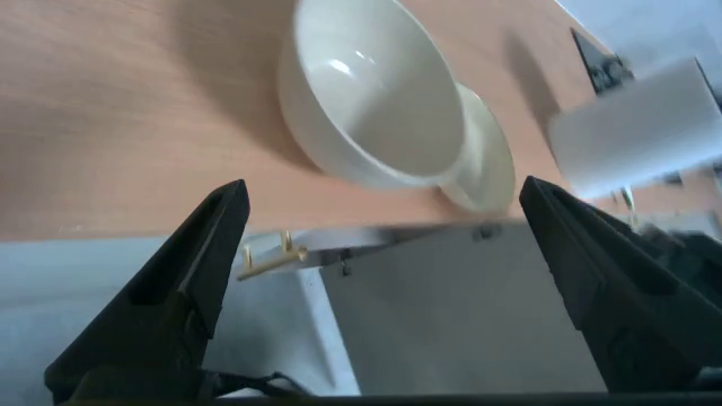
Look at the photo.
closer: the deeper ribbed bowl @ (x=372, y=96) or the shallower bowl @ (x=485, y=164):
deeper ribbed bowl
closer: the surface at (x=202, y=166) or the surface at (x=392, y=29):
surface at (x=202, y=166)
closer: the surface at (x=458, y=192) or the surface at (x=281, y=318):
surface at (x=458, y=192)
